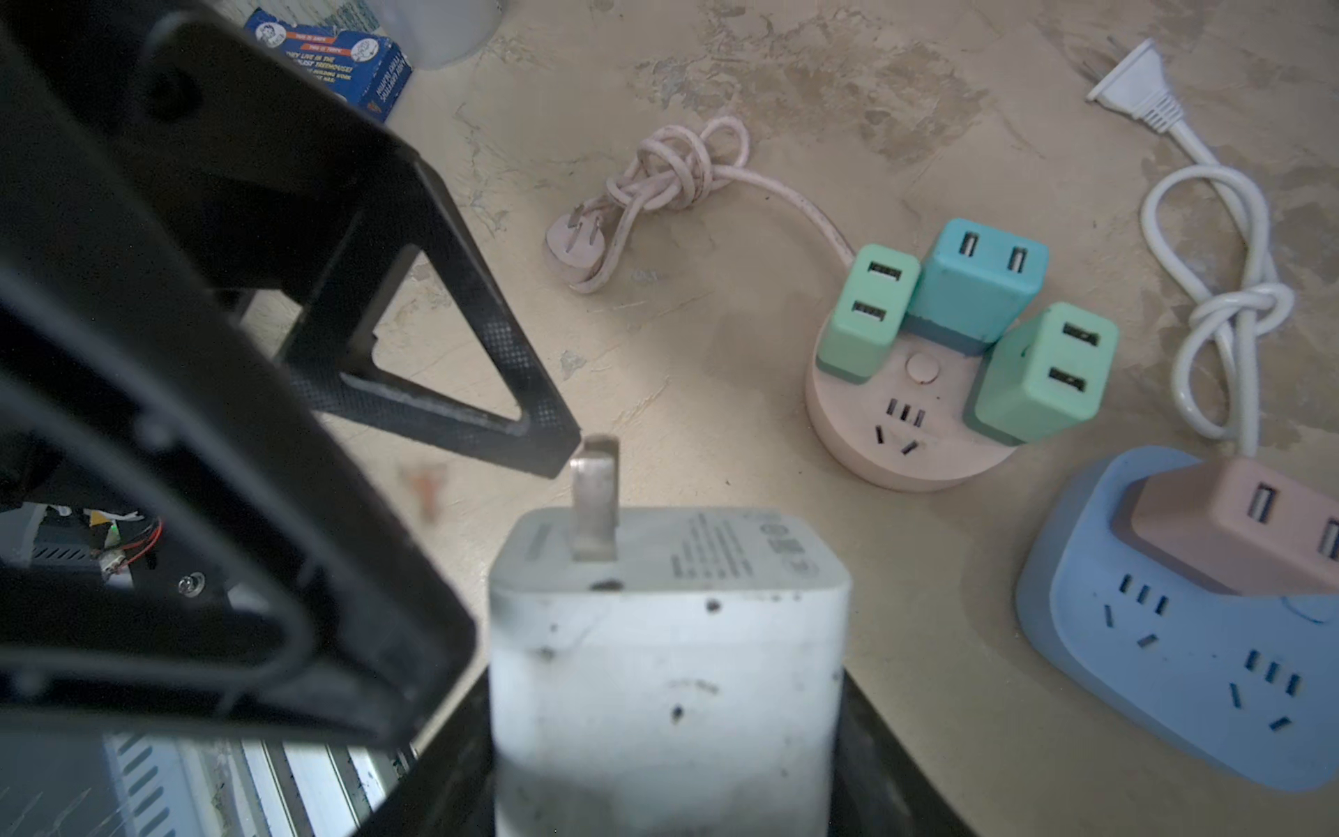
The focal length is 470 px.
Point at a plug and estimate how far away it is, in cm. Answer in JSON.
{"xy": [862, 326], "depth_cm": 18.6}
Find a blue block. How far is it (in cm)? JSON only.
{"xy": [983, 271], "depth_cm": 18.2}
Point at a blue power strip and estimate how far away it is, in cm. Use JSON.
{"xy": [1220, 669], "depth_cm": 17.2}
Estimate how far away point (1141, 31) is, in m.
0.292
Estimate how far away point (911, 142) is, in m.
0.294
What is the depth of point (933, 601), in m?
0.219
